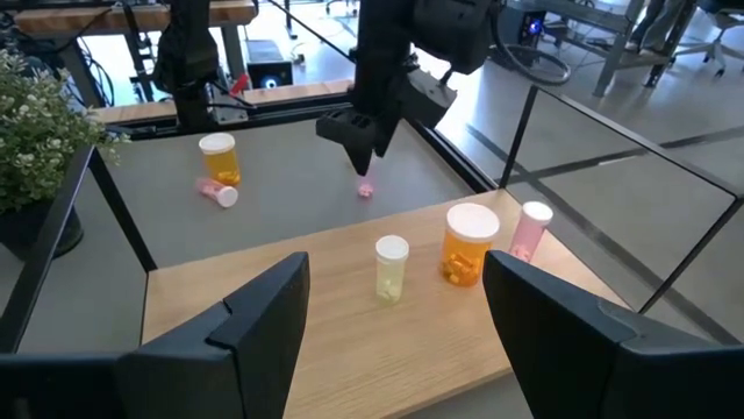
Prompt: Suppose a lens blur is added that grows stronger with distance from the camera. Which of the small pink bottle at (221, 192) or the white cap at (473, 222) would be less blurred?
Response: The white cap

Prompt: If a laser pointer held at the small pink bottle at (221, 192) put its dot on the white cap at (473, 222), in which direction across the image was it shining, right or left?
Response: Right

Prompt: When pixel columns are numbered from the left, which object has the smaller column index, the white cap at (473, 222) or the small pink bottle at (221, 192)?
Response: The small pink bottle

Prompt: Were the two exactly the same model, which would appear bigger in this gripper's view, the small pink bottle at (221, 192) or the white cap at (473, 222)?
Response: The white cap

